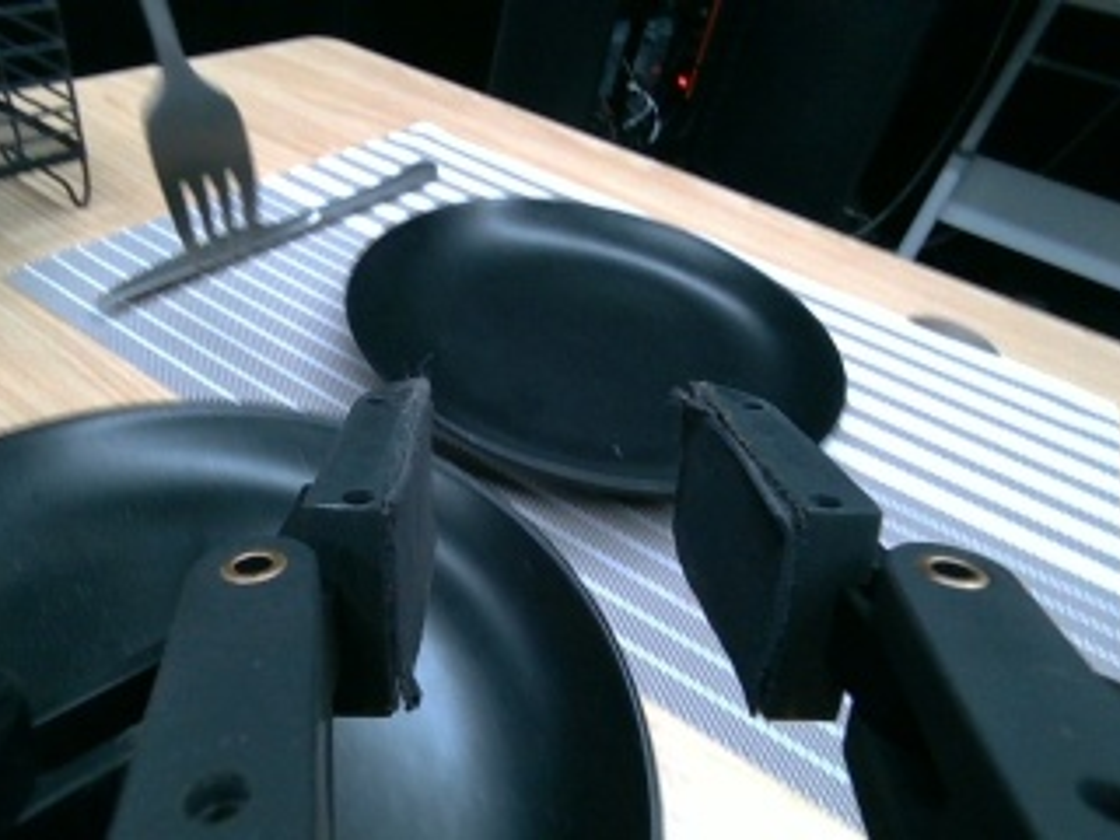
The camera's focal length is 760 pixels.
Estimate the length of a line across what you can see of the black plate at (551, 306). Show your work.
Actual size ≈ 20.3 cm
Edges: (351, 277), (835, 416)
Size in pixels = √((835 - 351)² + (416 - 277)²) = 504 px
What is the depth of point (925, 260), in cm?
190.9
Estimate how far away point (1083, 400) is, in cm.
38.1
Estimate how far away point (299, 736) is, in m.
0.051
